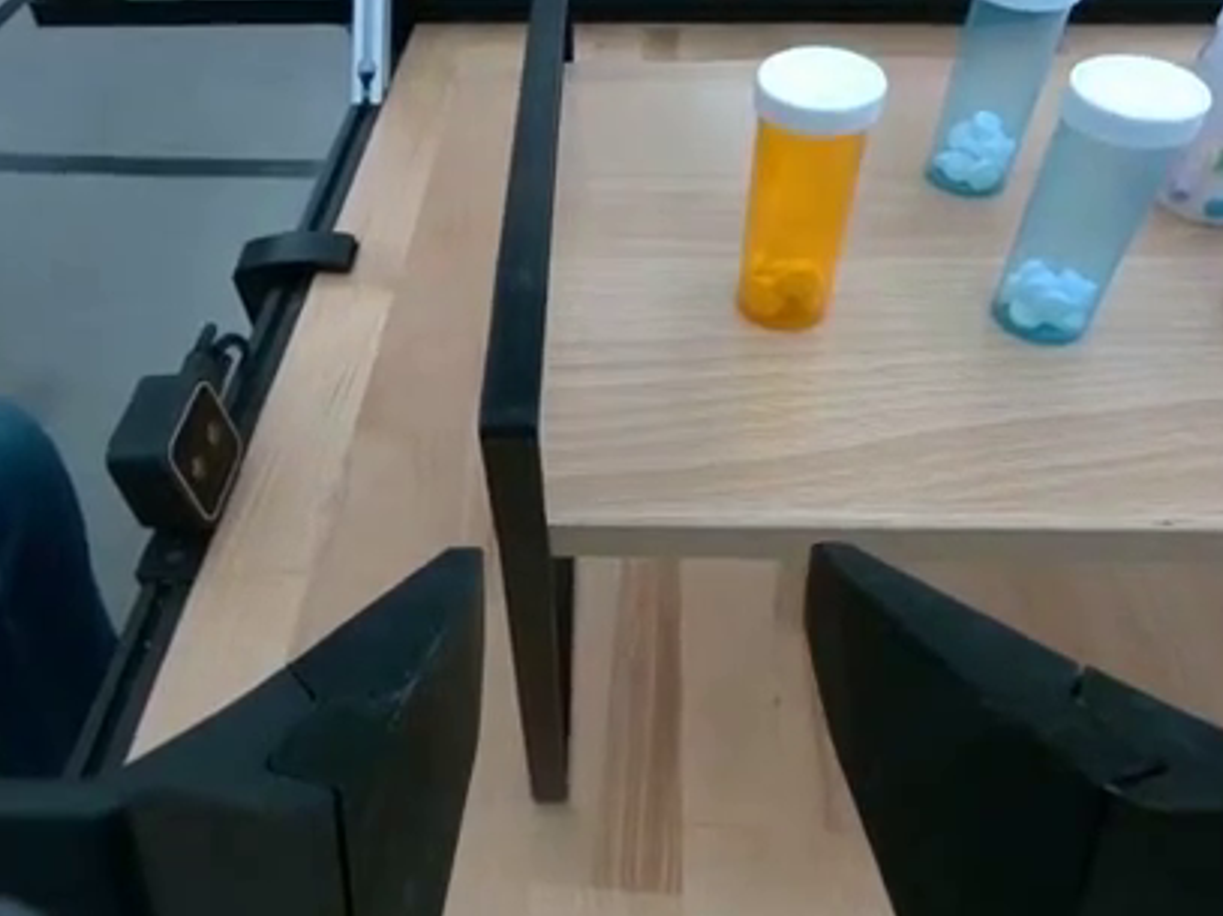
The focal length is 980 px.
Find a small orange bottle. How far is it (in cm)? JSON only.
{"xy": [818, 82], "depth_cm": 20.0}
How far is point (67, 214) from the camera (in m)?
1.923
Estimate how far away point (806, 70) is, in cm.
20.3
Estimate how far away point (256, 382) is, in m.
0.437
